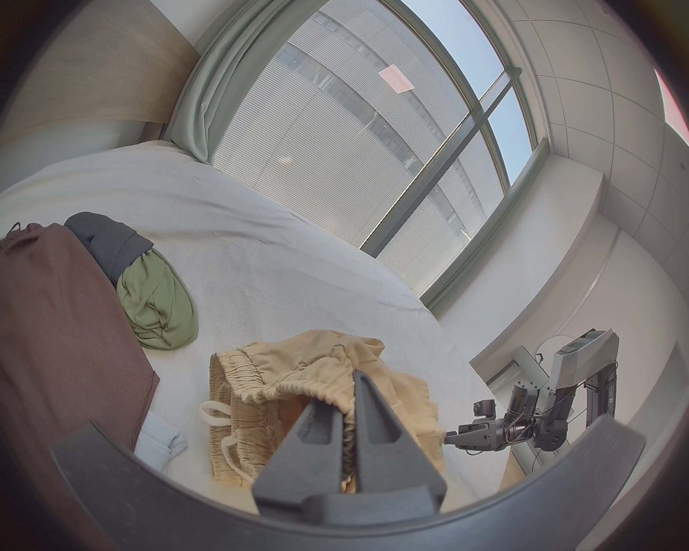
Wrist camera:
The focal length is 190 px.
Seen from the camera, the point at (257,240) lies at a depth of 50.0 centimeters.
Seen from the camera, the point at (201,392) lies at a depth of 15.5 centimeters.
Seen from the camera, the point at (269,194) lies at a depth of 109.8 centimeters.
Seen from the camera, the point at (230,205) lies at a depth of 55.0 centimeters.
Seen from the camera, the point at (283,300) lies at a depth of 38.2 centimeters.
